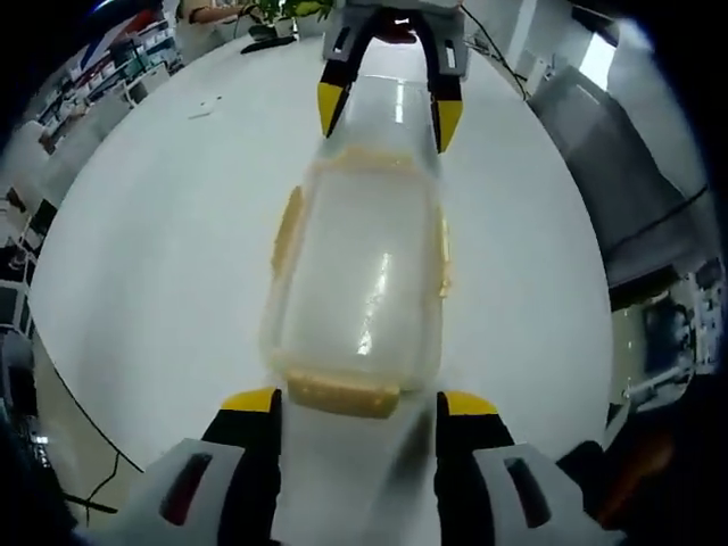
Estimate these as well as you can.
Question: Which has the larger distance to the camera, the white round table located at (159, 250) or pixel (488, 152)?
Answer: Pixel (488, 152).

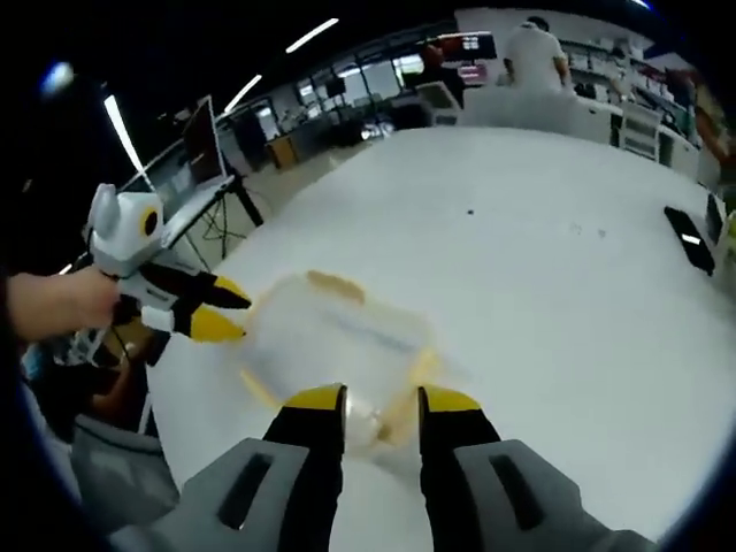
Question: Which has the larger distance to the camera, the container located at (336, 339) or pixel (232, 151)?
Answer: Pixel (232, 151).

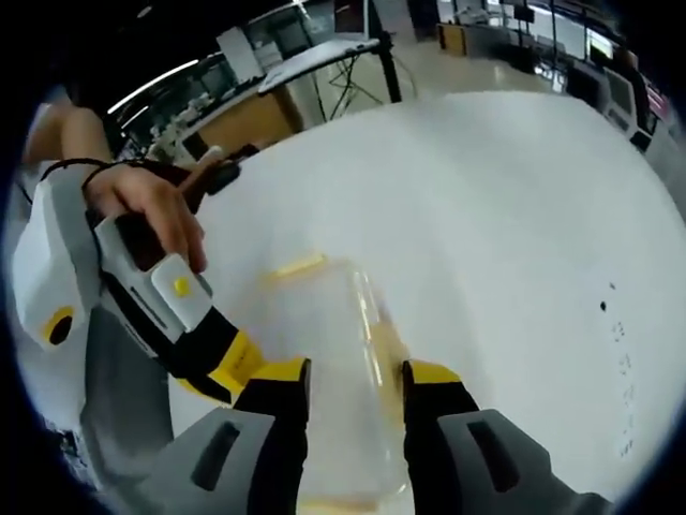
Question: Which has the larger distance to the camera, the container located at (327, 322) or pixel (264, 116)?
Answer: Pixel (264, 116).

